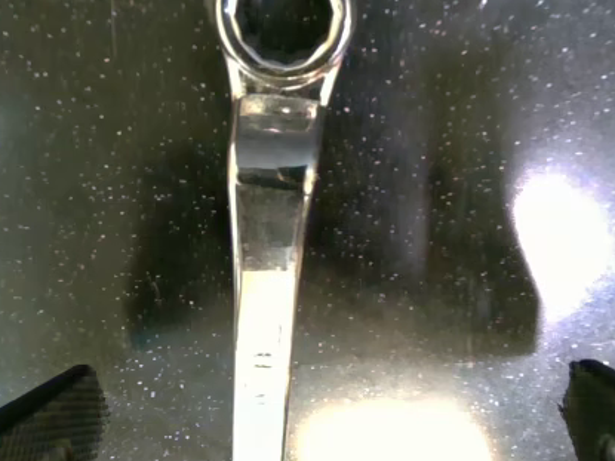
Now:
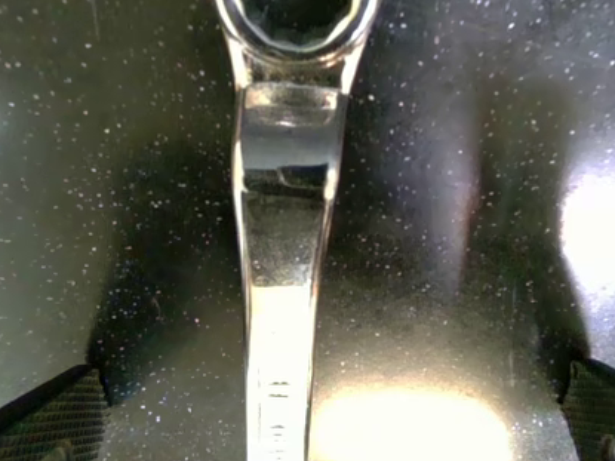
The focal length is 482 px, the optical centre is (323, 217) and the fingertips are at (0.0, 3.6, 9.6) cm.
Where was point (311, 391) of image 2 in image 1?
[292, 368]
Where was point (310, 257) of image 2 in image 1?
[292, 240]
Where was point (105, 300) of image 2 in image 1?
[110, 282]
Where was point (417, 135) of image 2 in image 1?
[385, 143]
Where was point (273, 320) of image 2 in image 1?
[259, 298]
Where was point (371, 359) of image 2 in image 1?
[345, 341]
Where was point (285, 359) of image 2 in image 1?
[269, 333]
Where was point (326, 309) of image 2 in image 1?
[306, 294]
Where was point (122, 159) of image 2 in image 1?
[131, 157]
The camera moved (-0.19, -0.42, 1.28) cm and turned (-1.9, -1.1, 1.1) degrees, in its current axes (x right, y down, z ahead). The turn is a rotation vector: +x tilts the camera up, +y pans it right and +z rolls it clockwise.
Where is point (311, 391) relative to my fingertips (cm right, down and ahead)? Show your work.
Match in image 1: (292, 368)
Lens distortion: small
With the camera's turn undone = (292, 368) rotated by (1.9, 1.1, -1.1) degrees = (304, 351)
Shift in y = 351 − 391 = -40 px
Pixels from centre = 351 − 217 = 134 px
Depth = (focal length × move down − pixels from centre × move ahead) ÷ shift = (482 × (-0.42) − 134 × 1.28) ÷ (-40) = (-202.44 − 171.52) ÷ (-40) = -373.96 ÷ (-40) = 9.3 cm
Right of the camera = (x − centre x) × depth ÷ focal length = (311 − 323) × 9.3 ÷ 482 = -0.2 cm
Down from the camera = (y − centre y) × depth ÷ focal length = (391 − 217) × 9.3 ÷ 482 = 3.4 cm
From the fingertips = (right, down, depth) − fingertips = (-0.2, 3.4, 9.3) − (0.0, 3.6, 9.6) = (-0.2, -0.2, -0.3) cm
Would the fingertips close on that exact spot? yes
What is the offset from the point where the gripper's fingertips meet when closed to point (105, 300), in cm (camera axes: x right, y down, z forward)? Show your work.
Match in image 1: (110, 282)
Lens distortion: small
With the camera's turn undone = (110, 282) rotated by (1.9, 1.1, -1.1) degrees = (123, 269)
Shift in y = 269 − 300 = -31 px
Pixels from centre = 269 − 217 = 52 px
Depth = (focal length × move down − pixels from centre × move ahead) ÷ shift = (482 × (-0.42) − 52 × 1.28) ÷ (-31) = (-202.44 − 66.56) ÷ (-31) = -269 ÷ (-31) = 8.7 cm
Right of the camera = (x − centre x) × depth ÷ focal length = (105 − 323) × 8.7 ÷ 482 = -3.9 cm
Down from the camera = (y − centre y) × depth ÷ focal length = (300 − 217) × 8.7 ÷ 482 = 1.5 cm
From the fingertips = (right, down, depth) − fingertips = (-3.9, 1.5, 8.7) − (0.0, 3.6, 9.6) = (-3.9, -2.1, -0.9) cm
Would the fingertips close on that exact spot? no
